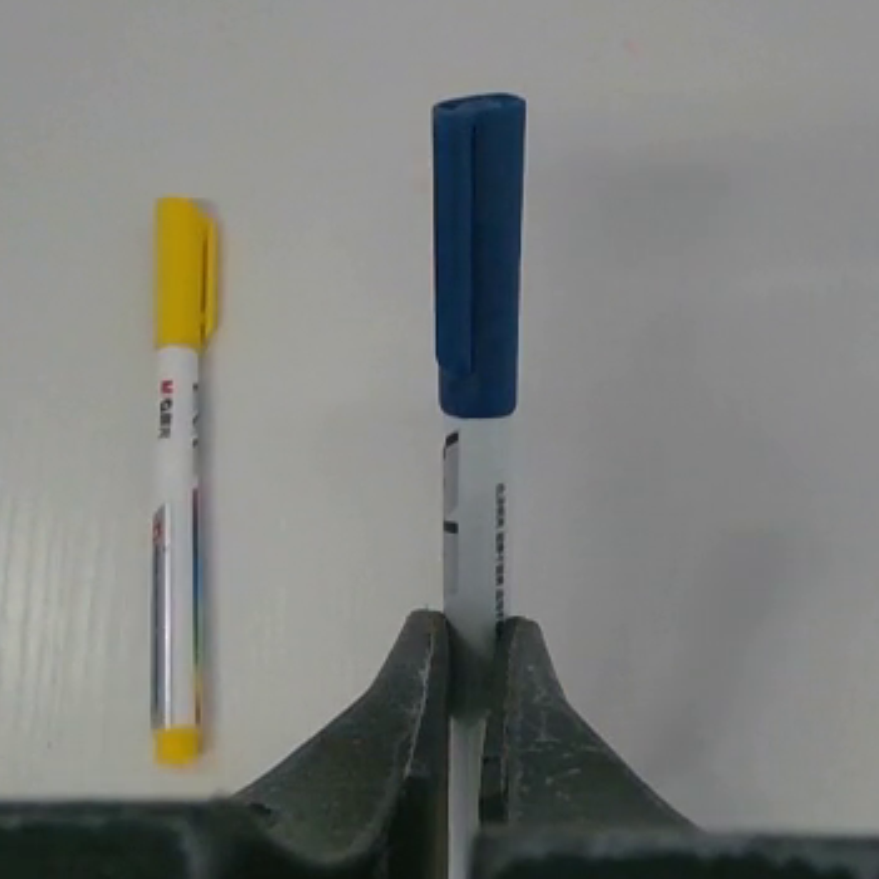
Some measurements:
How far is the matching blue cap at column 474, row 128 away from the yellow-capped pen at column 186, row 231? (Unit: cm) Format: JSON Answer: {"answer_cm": 15.4}
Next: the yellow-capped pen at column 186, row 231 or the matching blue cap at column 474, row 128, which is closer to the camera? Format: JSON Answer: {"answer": "matching blue cap"}
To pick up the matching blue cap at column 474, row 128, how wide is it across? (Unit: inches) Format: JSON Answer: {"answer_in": 0.4}
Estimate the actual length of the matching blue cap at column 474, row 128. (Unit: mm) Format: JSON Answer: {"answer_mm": 40}
